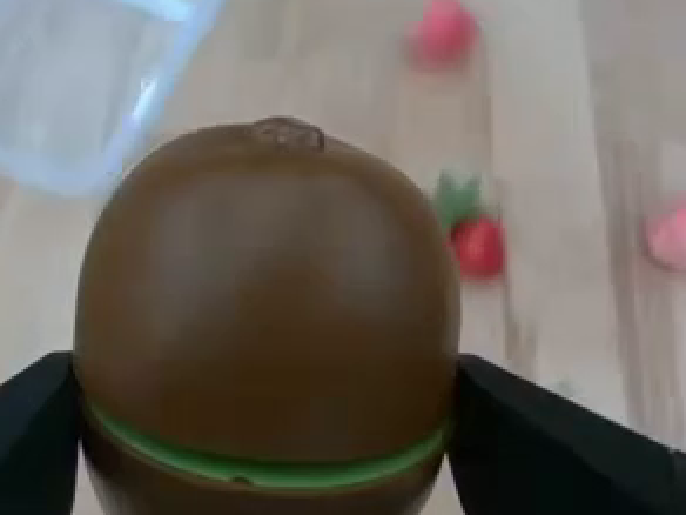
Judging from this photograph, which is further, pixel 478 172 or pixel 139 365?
pixel 478 172

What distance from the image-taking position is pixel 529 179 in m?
0.372

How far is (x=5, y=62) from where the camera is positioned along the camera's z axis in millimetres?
372

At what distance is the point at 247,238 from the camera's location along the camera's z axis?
8.2 cm

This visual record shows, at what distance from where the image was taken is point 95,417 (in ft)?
0.293

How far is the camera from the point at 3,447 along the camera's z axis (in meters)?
0.070

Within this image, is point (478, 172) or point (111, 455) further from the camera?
point (478, 172)

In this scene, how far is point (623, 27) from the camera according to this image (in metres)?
0.406

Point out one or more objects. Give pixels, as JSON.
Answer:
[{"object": "green band", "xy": [268, 471]}]

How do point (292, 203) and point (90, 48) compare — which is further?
point (90, 48)

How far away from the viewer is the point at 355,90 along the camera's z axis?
383 mm

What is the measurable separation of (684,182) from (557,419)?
32.1cm

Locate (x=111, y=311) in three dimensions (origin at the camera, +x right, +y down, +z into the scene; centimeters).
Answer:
(-2.7, 0.6, 8.6)

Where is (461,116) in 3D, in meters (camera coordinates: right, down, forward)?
(0.054, -0.068, 0.382)

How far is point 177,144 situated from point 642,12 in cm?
37.3

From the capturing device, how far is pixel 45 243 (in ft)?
1.121

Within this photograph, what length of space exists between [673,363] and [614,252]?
0.052 meters

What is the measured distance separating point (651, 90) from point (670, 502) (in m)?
0.358
